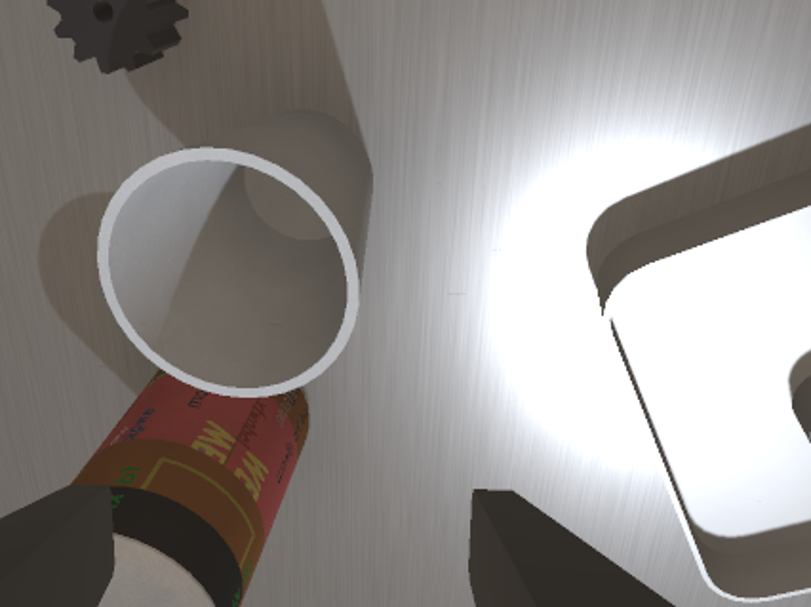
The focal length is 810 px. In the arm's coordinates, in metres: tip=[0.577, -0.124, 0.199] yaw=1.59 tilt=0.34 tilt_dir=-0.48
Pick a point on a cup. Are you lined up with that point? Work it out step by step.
Cup: pixel (242, 254)
Going straight down, the gripper lands at: (406, 211)
Gap right in the picture ≈ -0.051 m
Gap up in the picture ≈ -0.009 m
Picture right, in the arm's axes = (cos(yaw), sin(yaw)) = (cos(1.59), sin(1.59)) = (-0.019, 1.000)
Picture up, in the arm's axes = (-sin(yaw), cos(yaw)) = (-1.000, -0.019)
Move = gap right × picture right + gap up × picture up = -0.051 × (-0.019, 1.000) + (-0.009) × (-1.000, -0.019) = (0.010, -0.051) m
New position = tip + move = (0.577, -0.124) + (0.010, -0.051) = (0.587, -0.175) m
Distance to move = √(0.010² + (-0.051)²) = 0.052 m
Lined up (within 0.02 m)? 0.052 ≥ 0.02, so no
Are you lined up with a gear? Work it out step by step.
Gear: pixel (118, 31)
Going straight down, the gripper lands at: (406, 211)
Gap right in the picture ≈ -0.087 m
Gap up in the picture ≈ 0.058 m
Picture right, in the arm's axes = (cos(yaw), sin(yaw)) = (cos(1.59), sin(1.59)) = (-0.019, 1.000)
Picture up, in the arm's axes = (-sin(yaw), cos(yaw)) = (-1.000, -0.019)
Move = gap right × picture right + gap up × picture up = -0.087 × (-0.019, 1.000) + 0.058 × (-1.000, -0.019) = (-0.056, -0.088) m
New position = tip + move = (0.577, -0.124) + (-0.056, -0.088) = (0.521, -0.212) m
Distance to move = √((-0.056)² + (-0.088)²) = 0.104 m
Lined up (within 0.02 m)? 0.104 ≥ 0.02, so no
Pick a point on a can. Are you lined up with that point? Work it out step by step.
Can: pixel (183, 529)
Going straight down, the gripper lands at: (406, 211)
Gap right in the picture ≈ -0.048 m
Gap up in the picture ≈ -0.062 m
Picture right, in the arm's axes = (cos(yaw), sin(yaw)) = (cos(1.59), sin(1.59)) = (-0.019, 1.000)
Picture up, in the arm's axes = (-sin(yaw), cos(yaw)) = (-1.000, -0.019)
Move = gap right × picture right + gap up × picture up = -0.048 × (-0.019, 1.000) + (-0.062) × (-1.000, -0.019) = (0.063, -0.047) m
New position = tip + move = (0.577, -0.124) + (0.063, -0.047) = (0.640, -0.171) m
Distance to move = √(0.063² + (-0.047)²) = 0.079 m
Lined up (within 0.02 m)? 0.079 ≥ 0.02, so no
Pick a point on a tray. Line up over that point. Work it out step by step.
Tray: pixel (743, 375)
Going straight down, the gripper lands at: (406, 211)
Gap right in the picture ≈ 0.125 m
Gap up in the picture ≈ -0.051 m
Picture right, in the arm's axes = (cos(yaw), sin(yaw)) = (cos(1.59), sin(1.59)) = (-0.019, 1.000)
Picture up, in the arm's axes = (-sin(yaw), cos(yaw)) = (-1.000, -0.019)
Move = gap right × picture right + gap up × picture up = 0.125 × (-0.019, 1.000) + (-0.051) × (-1.000, -0.019) = (0.049, 0.126) m
New position = tip + move = (0.577, -0.124) + (0.049, 0.126) = (0.626, 0.002) m
Distance to move = √(0.049² + 0.126²) = 0.135 m
Lined up before moving (within 0.02 m)? 0.135 ≥ 0.02, so no
